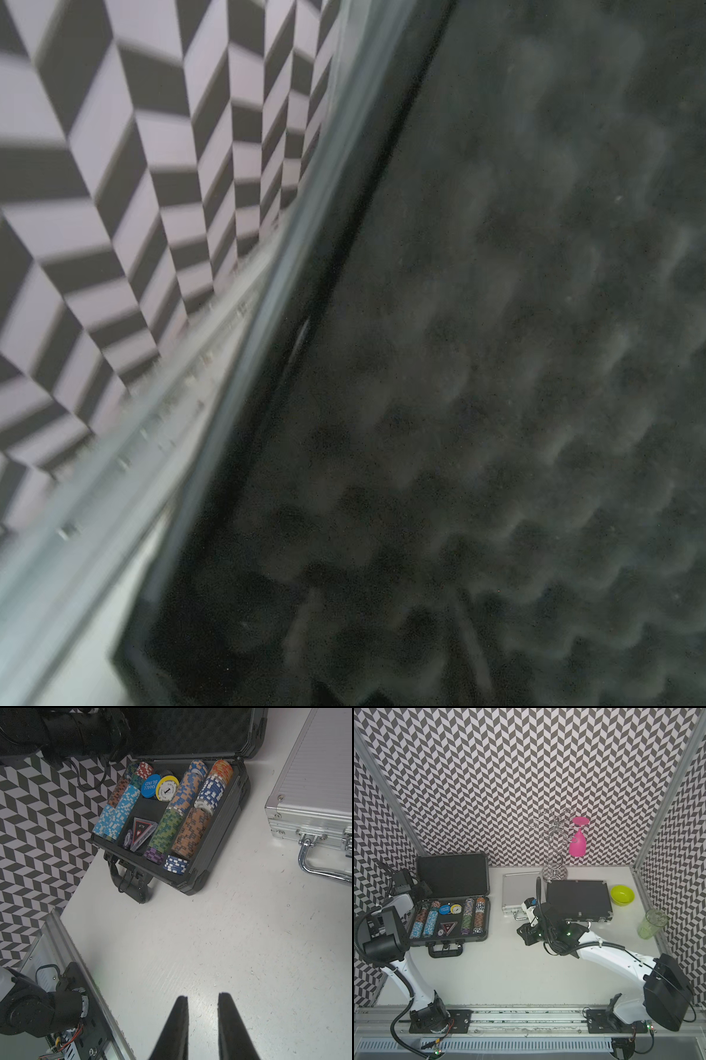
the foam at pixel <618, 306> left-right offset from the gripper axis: 71 mm to the right
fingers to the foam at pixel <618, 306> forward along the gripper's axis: 34 mm
